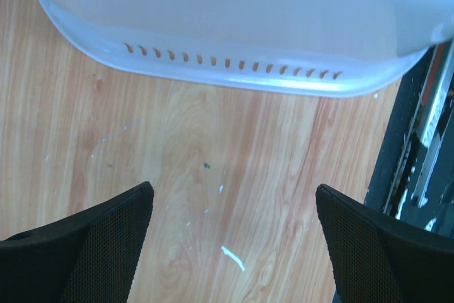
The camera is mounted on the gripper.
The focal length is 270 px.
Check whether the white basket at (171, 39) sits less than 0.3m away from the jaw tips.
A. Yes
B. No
A
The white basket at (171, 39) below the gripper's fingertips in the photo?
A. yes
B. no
B
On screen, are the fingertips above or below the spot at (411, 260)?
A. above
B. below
A
